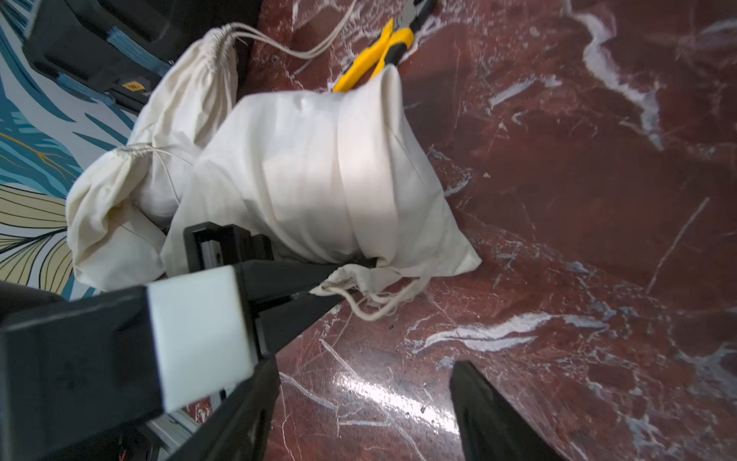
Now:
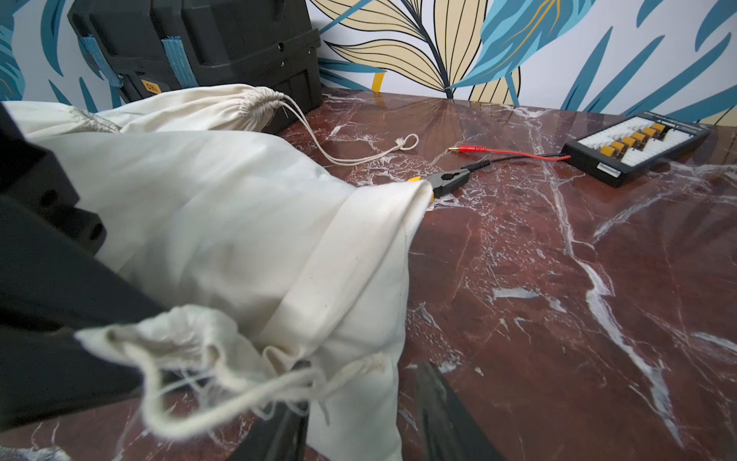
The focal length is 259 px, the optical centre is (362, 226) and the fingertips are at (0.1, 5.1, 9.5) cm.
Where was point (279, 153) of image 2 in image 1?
[261, 115]
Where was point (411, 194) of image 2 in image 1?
[379, 91]
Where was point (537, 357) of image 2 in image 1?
[534, 140]
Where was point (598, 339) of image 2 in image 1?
[593, 93]
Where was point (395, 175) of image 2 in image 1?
[371, 30]
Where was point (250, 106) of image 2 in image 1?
[214, 60]
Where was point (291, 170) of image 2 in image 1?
[279, 123]
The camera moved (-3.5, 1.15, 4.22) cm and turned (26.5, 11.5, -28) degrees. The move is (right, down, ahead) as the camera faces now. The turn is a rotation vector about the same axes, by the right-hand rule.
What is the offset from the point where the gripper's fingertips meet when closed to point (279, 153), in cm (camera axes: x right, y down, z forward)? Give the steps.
Match in image 1: (261, 115)
Lens distortion: small, but non-square pixels can throw off triangulation
Depth ≈ 17.5 cm
Right of the camera ≈ -5.6 cm
Down from the camera ≈ -4.6 cm
Offset = (right, down, depth) − fingertips = (-5.6, -4.6, 17.5) − (0.1, 5.1, 9.5) = (-5.7, -9.7, 8.0) cm
Between the fingers? no
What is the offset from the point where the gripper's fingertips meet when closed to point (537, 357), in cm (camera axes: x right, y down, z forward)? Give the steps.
Match in image 1: (534, 140)
Lens distortion: small
With the camera's turn undone = (534, 140) rotated by (-26.5, -11.5, 28) degrees = (461, 333)
Shift in x = 461 − 537 = -76 px
Pixels from centre = 461 − 362 = 99 px
Depth = (focal length × move right − pixels from centre × move ahead) / shift = (259 × (-3.5) − 99 × 4.22) / (-76) = (-906.5 − 417.78) / (-76) = -1324.28 / (-76) = 17.4 cm
Right of the camera ≈ 11.8 cm
Down from the camera ≈ 8.2 cm
Offset = (right, down, depth) − fingertips = (11.8, 8.2, 17.4) − (0.1, 5.1, 9.5) = (11.7, 3.1, 7.9) cm
Between the fingers? no
